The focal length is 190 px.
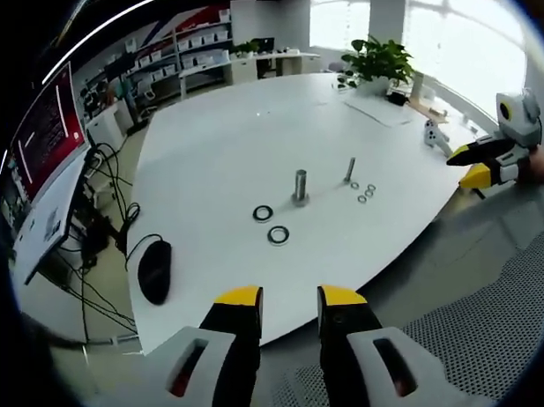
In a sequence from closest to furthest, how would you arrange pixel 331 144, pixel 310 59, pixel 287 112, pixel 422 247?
pixel 422 247 < pixel 331 144 < pixel 287 112 < pixel 310 59

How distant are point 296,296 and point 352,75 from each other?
99.4cm

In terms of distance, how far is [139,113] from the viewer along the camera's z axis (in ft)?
9.006

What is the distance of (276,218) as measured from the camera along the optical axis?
0.321 m

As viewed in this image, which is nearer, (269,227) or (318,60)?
(269,227)

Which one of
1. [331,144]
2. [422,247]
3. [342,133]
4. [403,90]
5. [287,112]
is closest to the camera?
[422,247]

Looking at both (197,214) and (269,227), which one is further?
(197,214)

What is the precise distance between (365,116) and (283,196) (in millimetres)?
505

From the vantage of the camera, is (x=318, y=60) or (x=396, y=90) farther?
(x=318, y=60)

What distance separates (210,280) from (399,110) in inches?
38.58

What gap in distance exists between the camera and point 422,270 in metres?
0.228

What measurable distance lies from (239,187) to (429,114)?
108.3 cm

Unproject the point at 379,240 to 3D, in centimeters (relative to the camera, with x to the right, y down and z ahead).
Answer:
(18.0, 6.2, 27.3)

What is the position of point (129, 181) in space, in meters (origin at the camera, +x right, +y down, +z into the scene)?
(-1.633, -0.254, 1.655)

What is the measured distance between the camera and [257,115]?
0.598 metres

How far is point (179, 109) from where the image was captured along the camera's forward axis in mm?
780

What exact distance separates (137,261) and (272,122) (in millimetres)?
529

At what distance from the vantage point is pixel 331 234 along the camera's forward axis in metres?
0.290

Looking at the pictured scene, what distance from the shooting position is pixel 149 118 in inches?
113.01

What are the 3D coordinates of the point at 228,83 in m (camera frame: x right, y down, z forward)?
(-0.814, -2.140, 2.779)

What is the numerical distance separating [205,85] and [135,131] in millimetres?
2146

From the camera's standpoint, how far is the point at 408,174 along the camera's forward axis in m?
0.369

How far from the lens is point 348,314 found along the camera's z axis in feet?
0.227
